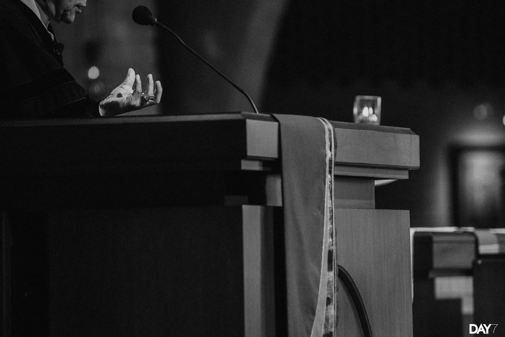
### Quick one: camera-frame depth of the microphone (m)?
2.31 m

